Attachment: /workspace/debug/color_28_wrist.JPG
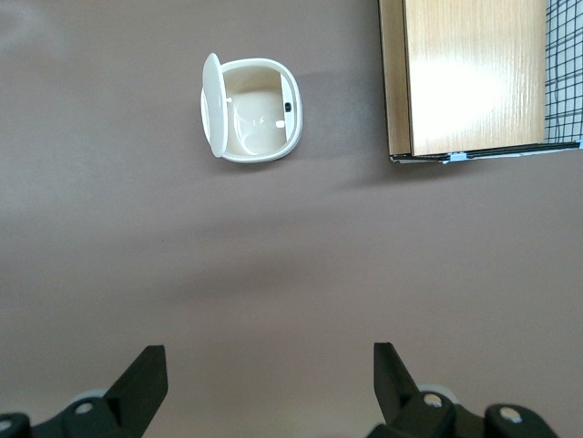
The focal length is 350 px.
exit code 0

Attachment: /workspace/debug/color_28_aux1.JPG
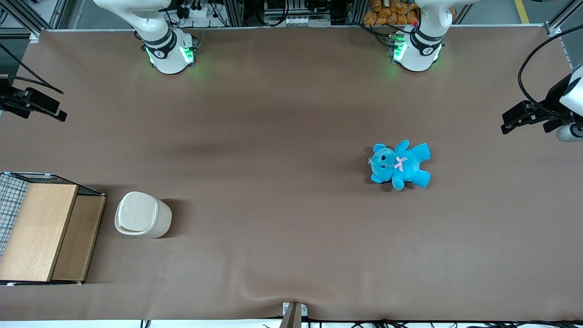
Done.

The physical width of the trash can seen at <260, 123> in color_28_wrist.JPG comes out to 13.2cm.
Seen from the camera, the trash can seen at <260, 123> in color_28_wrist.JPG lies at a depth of 59.0cm.
